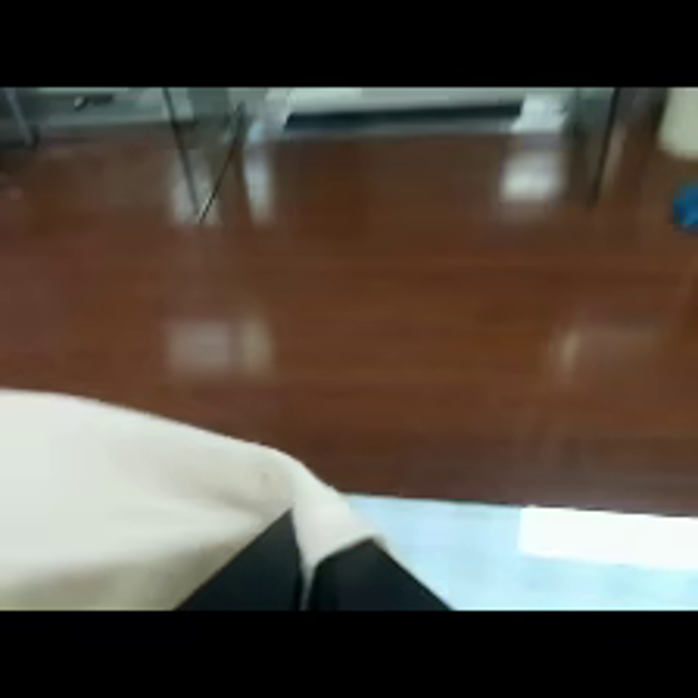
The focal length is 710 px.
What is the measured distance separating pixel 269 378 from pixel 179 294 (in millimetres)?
377

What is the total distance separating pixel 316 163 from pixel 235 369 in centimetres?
79.5

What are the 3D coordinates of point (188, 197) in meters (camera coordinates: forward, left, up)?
(1.957, 0.314, 0.521)

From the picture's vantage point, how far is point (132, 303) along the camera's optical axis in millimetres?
1682

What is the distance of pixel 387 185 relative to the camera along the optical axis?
6.157 ft

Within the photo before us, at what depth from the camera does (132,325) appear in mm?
1626

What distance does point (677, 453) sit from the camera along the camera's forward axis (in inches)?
47.51

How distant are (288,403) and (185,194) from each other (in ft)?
2.81

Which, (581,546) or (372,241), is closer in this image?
(581,546)

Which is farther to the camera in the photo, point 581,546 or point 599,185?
point 599,185

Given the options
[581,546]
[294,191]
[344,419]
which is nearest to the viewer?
[581,546]

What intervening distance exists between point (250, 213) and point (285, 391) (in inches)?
25.59

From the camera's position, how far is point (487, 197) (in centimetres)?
178.4

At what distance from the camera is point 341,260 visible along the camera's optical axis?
1.69 metres

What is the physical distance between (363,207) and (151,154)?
728 millimetres

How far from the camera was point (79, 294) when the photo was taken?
172.9 centimetres

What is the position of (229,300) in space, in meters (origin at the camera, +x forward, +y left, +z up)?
(1.643, 0.171, 0.201)

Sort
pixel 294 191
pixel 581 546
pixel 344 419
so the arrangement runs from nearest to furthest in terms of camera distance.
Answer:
pixel 581 546, pixel 344 419, pixel 294 191

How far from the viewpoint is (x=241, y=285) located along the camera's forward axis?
5.501ft

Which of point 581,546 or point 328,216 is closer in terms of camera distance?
point 581,546

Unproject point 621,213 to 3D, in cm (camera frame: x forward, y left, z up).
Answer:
(167.5, -74.5, 40.8)

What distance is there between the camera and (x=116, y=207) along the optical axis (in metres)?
1.97

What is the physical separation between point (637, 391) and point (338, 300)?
637 millimetres
